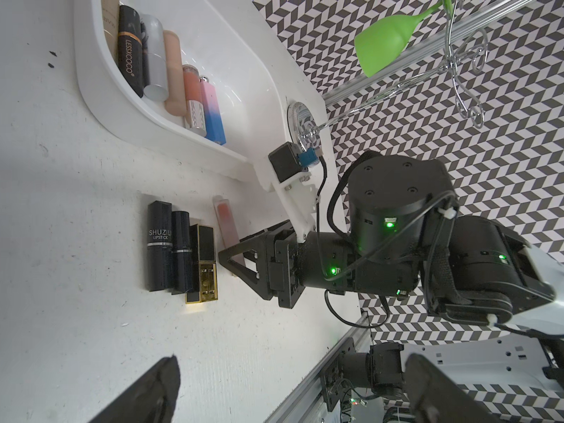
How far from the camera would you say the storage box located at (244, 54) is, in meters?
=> Around 0.340 meters
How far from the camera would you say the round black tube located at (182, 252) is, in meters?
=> Around 0.234 meters
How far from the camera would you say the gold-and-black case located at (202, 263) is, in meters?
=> Around 0.248 meters
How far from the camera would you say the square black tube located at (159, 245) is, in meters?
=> Around 0.219 meters
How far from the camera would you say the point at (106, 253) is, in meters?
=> Around 0.193 meters
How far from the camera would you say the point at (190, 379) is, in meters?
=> Around 0.226 meters
